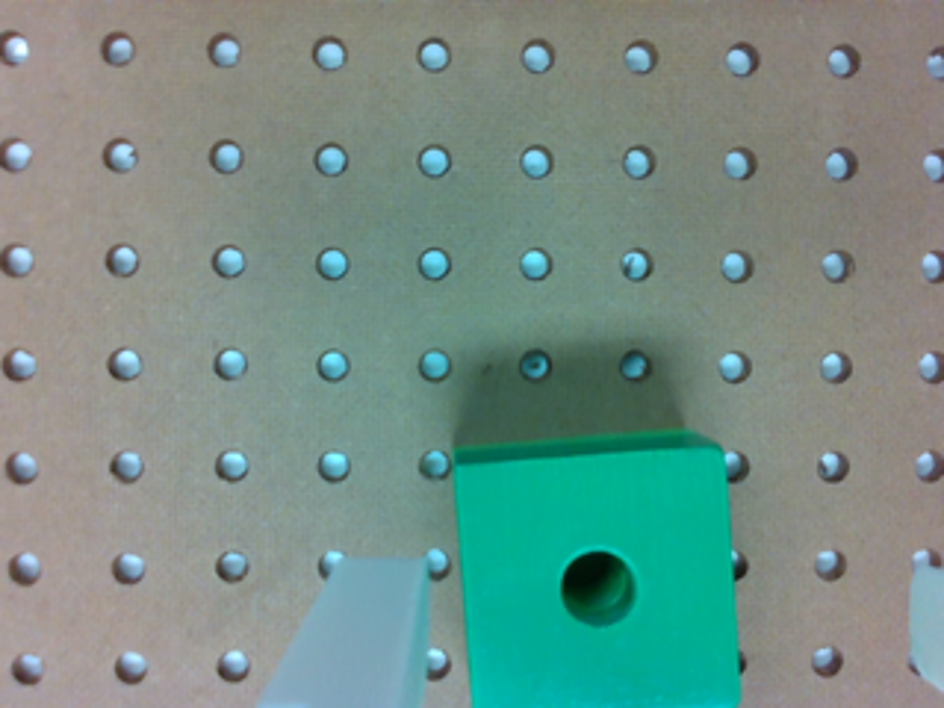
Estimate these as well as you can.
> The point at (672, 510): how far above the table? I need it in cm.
3.2 cm
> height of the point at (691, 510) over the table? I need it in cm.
3.2 cm
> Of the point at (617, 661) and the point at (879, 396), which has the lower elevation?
the point at (879, 396)
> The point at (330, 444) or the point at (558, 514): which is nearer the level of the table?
the point at (330, 444)
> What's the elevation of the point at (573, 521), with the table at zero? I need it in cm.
3.2 cm
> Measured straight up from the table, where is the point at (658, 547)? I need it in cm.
3.2 cm
